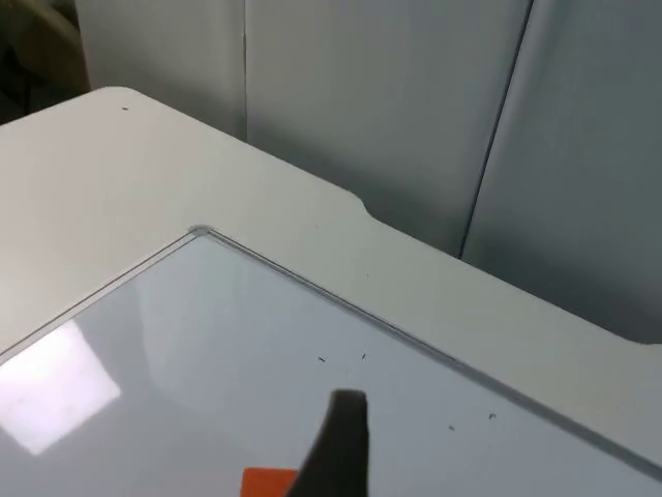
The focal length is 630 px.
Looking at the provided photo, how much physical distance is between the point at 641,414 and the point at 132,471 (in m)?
0.465

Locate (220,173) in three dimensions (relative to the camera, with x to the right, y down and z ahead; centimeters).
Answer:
(-15.0, -12.8, 86.5)

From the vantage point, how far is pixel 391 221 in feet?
2.923

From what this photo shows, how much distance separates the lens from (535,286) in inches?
31.16

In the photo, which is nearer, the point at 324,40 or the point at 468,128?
the point at 468,128

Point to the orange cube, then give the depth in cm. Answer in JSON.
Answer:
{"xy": [266, 481], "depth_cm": 39.7}

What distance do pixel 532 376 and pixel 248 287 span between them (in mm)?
308

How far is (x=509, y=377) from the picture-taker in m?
0.626

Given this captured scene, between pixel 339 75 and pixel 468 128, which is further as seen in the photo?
pixel 339 75

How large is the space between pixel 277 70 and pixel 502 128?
13.32 inches

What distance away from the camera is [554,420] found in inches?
23.15

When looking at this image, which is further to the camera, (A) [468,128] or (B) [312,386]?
(A) [468,128]

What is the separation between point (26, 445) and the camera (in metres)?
0.517

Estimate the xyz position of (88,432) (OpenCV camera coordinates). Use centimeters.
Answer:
(-20.1, 13.8, 53.1)

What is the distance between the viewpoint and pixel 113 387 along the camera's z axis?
1.863 ft

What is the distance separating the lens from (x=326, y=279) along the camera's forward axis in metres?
0.716

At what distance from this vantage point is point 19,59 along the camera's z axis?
2.123 metres

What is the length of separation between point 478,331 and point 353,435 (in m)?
0.599
